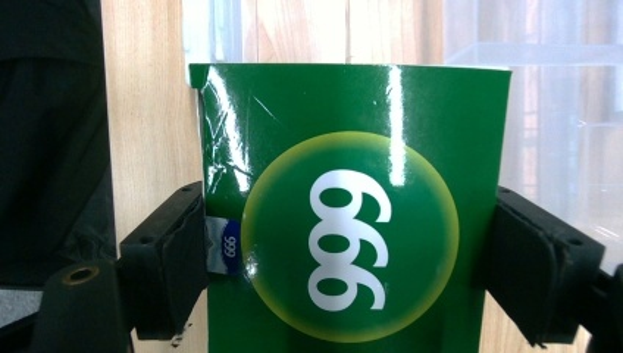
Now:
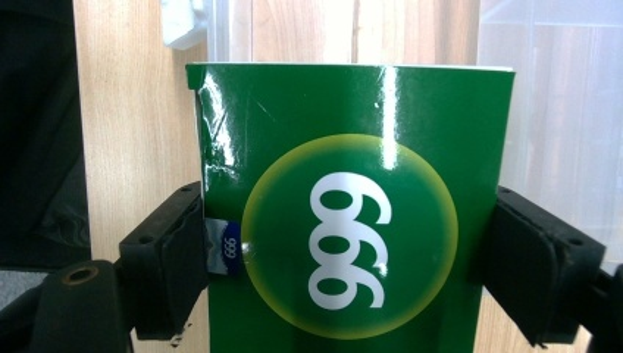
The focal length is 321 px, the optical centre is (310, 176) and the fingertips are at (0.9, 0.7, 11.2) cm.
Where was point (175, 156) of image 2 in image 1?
[192, 177]
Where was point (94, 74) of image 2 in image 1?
[121, 108]
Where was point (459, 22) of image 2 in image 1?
[436, 57]
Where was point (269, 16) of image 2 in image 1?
[273, 54]
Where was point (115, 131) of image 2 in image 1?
[139, 157]
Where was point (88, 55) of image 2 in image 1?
[116, 92]
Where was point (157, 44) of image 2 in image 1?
[176, 80]
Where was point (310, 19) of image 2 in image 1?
[308, 55]
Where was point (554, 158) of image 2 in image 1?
[523, 166]
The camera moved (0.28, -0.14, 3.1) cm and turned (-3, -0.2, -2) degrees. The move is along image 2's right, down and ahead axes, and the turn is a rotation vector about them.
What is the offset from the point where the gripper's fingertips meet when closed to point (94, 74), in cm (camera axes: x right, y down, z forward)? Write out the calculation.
In image 1: (121, 108)
Lens distortion: small
With the camera's turn undone = (121, 108) rotated by (3, 0.2, 2) degrees = (123, 84)
Parallax in x = 123 - 94 = 29 px
Pixels from centre = 123 - 310 = -187 px
Depth = (focal length × move right - pixels from centre × move ahead) / parallax = (321 × 0.28 - (-187) × 3.1) / 29 = (89.88 - (-579.7)) / 29 = 669.58 / 29 = 23.1 cm
Right of the camera ≈ -15.7 cm
Down from the camera ≈ -7.4 cm
Offset = (right, down, depth) - fingertips = (-15.7, -7.4, 23.1) - (0.9, 0.7, 11.2) = (-16.6, -8.1, 11.9) cm
Between the fingers? no
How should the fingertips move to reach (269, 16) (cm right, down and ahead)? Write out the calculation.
In image 1: (273, 54)
Lens distortion: small
With the camera's turn undone = (273, 54) rotated by (3, 0.2, 2) degrees = (278, 33)
Parallax in y = 33 - 16 = 17 px
Pixels from centre = 33 - 176 = -143 px
Depth = (focal length × move down - pixels from centre × move ahead) / parallax = (321 × (-0.14) - (-143) × 3.1) / 17 = (-44.94 - (-443.3)) / 17 = 398.36 / 17 = 23.4 cm
Right of the camera = (x - centre x) × depth / focal length = (269 - 310) × 23.4 / 321 = -3.0 cm
Down from the camera = (y - centre y) × depth / focal length = (16 - 176) × 23.4 / 321 = -11.7 cm
Offset = (right, down, depth) - fingertips = (-3.0, -11.7, 23.4) - (0.9, 0.7, 11.2) = (-3.9, -12.4, 12.2) cm
Between the fingers? no
